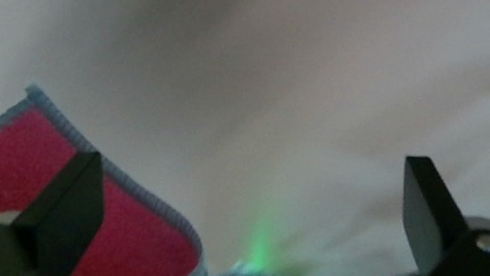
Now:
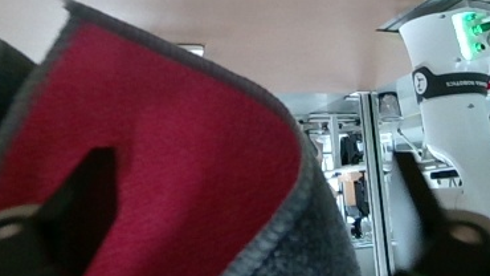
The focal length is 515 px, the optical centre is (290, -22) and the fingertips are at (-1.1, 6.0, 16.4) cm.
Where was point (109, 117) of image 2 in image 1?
[16, 199]
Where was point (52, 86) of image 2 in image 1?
out of view
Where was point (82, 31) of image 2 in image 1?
[28, 115]
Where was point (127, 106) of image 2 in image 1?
[35, 194]
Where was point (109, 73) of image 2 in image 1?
[32, 160]
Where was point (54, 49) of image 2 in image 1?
out of view
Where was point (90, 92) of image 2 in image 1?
[9, 171]
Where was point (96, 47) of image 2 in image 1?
[31, 133]
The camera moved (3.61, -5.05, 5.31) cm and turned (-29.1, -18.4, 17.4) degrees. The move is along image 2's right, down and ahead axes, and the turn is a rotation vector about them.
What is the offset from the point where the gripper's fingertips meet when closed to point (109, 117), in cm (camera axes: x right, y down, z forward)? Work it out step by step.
Match in image 1: (16, 199)
Lens distortion: small
Corrected for the turn = (16, 199) rotated by (29.1, 18.4, -17.4) degrees = (245, -45)
Parallax in y = -45 − 117 = -162 px
Pixels from centre = -45 − (-22) = -23 px
Depth = (focal length × move down − pixels from centre × move ahead) ÷ parallax = (515 × (-5.05) − (-23) × 5.31) ÷ (-162) = (-2600.75 − (-122.13)) ÷ (-162) = -2478.62 ÷ (-162) = 15.3 cm
Right of the camera = (x − centre x) × depth ÷ focal length = (109 − 290) × 15.3 ÷ 515 = -5.4 cm
Down from the camera = (y − centre y) × depth ÷ focal length = (117 − (-22)) × 15.3 ÷ 515 = 4.1 cm
Offset = (right, down, depth) − fingertips = (-5.4, 4.1, 15.3) − (-1.1, 6.0, 16.4) = (-4.3, -1.9, -1.1) cm
Between the fingers? no
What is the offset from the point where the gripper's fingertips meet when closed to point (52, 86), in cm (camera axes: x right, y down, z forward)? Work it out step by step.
Match in image 1: out of view, so can't triangulate
Depth by eye ≈ 15.6 cm
Right of the camera = (x − centre x) × depth ÷ focal length = (52 − 290) × 15.6 ÷ 515 = -7.2 cm
Down from the camera = (y − centre y) × depth ÷ focal length = (86 − (-22)) × 15.6 ÷ 515 = 3.3 cm
Offset = (right, down, depth) − fingertips = (-7.2, 3.3, 15.6) − (-1.1, 6.0, 16.4) = (-6.1, -2.7, -0.8) cm
Between the fingers? no
